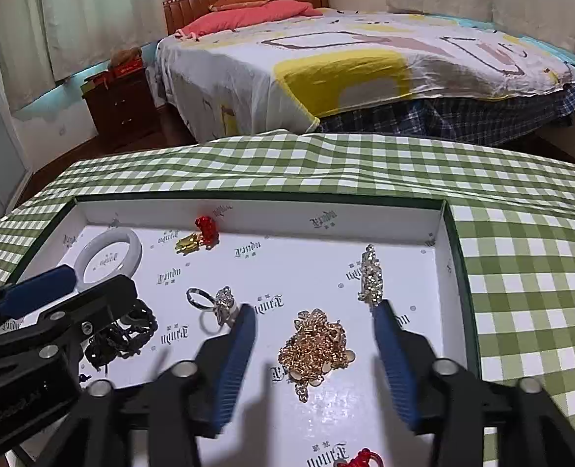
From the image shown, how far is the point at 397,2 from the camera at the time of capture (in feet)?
4.63

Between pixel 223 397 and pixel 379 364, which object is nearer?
pixel 223 397

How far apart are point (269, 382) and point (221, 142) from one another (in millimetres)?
292

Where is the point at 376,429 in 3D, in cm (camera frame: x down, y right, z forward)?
(8.9, 3.8, 11.0)

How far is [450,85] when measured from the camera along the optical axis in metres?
0.45

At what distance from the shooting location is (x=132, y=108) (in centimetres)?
169.4

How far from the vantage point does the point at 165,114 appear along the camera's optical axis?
2.04 metres

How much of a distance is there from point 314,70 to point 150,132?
6.109 ft

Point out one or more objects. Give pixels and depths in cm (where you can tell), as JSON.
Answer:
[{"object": "silver ring", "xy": [208, 301]}, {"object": "green checked tablecloth", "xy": [567, 293], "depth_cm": 13.2}, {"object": "silver brooch", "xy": [371, 275], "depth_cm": 17.0}]

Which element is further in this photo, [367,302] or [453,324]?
[367,302]

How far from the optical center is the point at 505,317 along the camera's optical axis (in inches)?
5.34

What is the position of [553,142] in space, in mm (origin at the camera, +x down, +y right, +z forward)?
(-468, 1303, 999)

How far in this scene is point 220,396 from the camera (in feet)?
0.23

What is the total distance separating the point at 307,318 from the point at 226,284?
0.187 ft

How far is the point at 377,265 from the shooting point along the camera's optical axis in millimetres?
174

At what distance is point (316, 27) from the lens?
75.2 centimetres

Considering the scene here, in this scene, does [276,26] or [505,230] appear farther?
[276,26]

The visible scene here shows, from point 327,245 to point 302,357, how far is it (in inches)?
3.10
